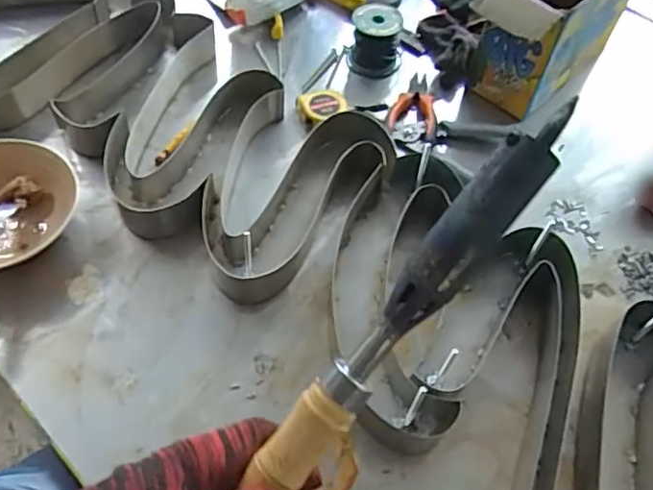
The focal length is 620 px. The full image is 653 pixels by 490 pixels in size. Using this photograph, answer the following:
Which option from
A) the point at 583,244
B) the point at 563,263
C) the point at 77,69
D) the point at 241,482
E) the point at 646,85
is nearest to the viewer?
the point at 241,482

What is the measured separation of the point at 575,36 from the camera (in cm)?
78.7

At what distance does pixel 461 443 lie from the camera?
1.947ft

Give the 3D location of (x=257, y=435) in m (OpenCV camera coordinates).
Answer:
(-0.039, 0.108, 0.356)

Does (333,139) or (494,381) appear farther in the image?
(333,139)

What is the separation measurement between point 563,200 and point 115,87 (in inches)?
23.05

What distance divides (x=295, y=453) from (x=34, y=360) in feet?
1.220

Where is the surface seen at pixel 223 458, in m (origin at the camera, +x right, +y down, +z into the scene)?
(-0.056, 0.115, 0.340)

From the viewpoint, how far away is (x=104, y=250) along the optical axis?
684 millimetres

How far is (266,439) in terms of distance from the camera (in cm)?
35.3

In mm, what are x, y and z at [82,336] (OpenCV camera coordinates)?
(-241, 90, 616)

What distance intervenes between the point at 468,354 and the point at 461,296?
0.067 meters

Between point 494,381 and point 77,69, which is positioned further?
point 77,69

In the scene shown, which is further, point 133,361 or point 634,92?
point 634,92

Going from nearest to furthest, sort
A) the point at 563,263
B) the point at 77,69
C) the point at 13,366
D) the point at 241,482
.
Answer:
1. the point at 241,482
2. the point at 13,366
3. the point at 563,263
4. the point at 77,69

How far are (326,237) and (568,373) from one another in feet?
0.944

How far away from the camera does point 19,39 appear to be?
0.830 m

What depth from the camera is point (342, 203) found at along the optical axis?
0.745 meters

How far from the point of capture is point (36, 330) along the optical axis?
0.618m

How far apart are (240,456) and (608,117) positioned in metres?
0.868

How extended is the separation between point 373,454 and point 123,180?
1.384ft

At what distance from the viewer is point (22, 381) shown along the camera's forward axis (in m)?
0.584

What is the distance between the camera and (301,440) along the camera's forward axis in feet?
1.101
